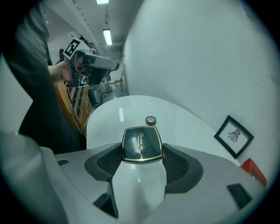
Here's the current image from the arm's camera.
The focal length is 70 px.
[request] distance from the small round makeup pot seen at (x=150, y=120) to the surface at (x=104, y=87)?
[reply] Approx. 361.4 cm.
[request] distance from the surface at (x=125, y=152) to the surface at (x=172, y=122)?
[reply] Approx. 27.9 cm.
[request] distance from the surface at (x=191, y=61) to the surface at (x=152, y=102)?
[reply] Approx. 36.6 cm.
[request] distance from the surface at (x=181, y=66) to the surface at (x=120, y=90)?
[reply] Approx. 369.4 cm.
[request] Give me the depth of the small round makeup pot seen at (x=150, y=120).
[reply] Approx. 29.4 cm.
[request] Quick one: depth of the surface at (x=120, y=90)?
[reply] Approx. 364.2 cm.
